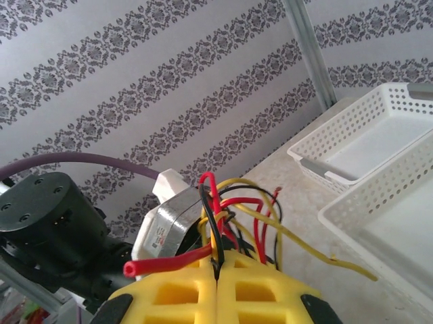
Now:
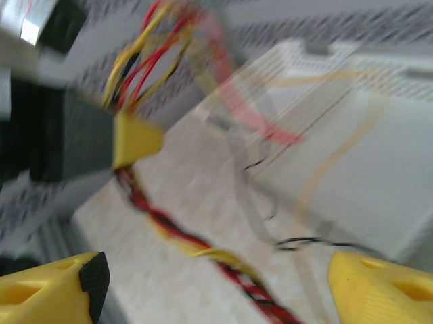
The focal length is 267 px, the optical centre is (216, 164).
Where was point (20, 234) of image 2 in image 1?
hidden
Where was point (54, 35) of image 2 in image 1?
moved
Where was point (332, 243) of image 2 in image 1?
out of view
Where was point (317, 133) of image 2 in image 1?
[427, 184]
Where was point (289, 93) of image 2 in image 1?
[389, 137]
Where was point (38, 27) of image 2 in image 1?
moved
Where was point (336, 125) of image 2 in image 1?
out of view
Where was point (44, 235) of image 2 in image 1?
hidden
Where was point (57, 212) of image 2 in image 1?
hidden
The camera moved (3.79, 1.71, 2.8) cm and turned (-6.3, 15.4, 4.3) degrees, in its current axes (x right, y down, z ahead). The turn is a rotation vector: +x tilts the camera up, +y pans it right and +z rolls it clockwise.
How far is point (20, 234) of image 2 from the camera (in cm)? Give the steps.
In image 1: hidden, so can't triangulate
Depth by eye ≈ 66.1 cm
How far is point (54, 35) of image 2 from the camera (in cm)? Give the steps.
In image 1: it moved, so can't triangulate
Depth by eye ≈ 16.2 cm
